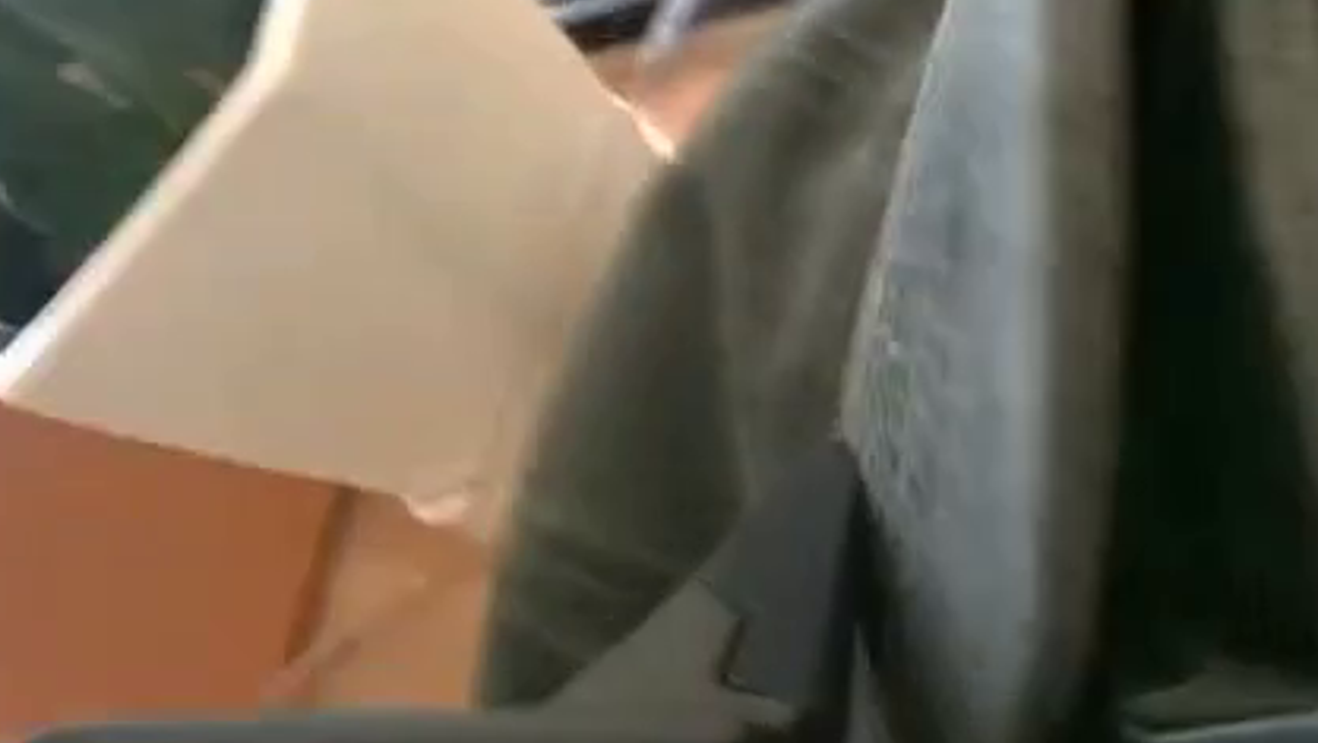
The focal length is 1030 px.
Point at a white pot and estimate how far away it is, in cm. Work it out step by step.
Location: (342, 235)
Endpoints: (127, 434), (532, 12)
Span in pixels = √((532 − 127)² + (434 − 12)²) = 585 px
Actual span ≈ 11.4 cm
Depth = focal length × actual span / span in pixels = 1030 × 11.4 / 585 = 20.1 cm
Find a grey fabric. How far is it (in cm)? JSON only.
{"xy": [1069, 330], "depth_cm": 7.1}
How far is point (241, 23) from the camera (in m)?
0.20
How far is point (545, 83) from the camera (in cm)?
22.2
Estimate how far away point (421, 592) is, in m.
0.31
